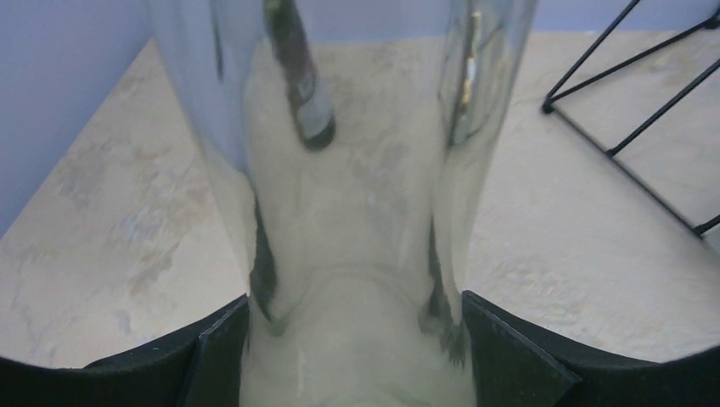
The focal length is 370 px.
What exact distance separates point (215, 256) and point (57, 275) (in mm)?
225

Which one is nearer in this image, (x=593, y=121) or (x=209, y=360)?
(x=209, y=360)

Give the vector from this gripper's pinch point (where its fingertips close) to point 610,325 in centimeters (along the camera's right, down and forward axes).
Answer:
(18.6, 5.2, 12.8)

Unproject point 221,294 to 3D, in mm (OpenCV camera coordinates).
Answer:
(-149, 89, 377)

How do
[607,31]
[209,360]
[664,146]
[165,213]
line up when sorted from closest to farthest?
[209,360] → [664,146] → [607,31] → [165,213]

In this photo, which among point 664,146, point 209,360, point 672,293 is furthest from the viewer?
point 664,146

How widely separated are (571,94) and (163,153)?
50.7cm

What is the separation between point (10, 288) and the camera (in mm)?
462

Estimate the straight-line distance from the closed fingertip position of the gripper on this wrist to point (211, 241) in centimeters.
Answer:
31.5

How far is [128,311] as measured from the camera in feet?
1.304

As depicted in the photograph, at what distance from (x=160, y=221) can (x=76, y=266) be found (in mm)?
120

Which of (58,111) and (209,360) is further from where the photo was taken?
(58,111)

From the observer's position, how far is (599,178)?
1.074 feet

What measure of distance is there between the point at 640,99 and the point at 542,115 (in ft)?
0.293

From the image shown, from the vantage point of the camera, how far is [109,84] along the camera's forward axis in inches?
24.74

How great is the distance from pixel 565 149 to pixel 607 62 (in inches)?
4.70

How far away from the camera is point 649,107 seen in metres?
0.345

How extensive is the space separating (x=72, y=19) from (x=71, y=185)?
270 mm

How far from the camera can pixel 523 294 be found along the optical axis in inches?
11.84

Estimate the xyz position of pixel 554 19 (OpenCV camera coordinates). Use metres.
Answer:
(0.213, -0.215, 0.415)

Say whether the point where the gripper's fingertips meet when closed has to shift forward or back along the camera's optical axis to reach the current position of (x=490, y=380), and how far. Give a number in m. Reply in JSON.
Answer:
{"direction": "back", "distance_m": 0.040}

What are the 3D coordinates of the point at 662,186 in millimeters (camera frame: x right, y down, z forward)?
(252, -18, 310)

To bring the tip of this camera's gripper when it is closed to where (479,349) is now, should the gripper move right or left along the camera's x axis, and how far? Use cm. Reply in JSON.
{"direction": "right", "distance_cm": 3.8}

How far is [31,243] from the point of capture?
0.490 metres

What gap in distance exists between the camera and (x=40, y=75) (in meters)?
0.544

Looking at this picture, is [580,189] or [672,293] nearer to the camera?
[672,293]

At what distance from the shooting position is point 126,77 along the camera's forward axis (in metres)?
0.619
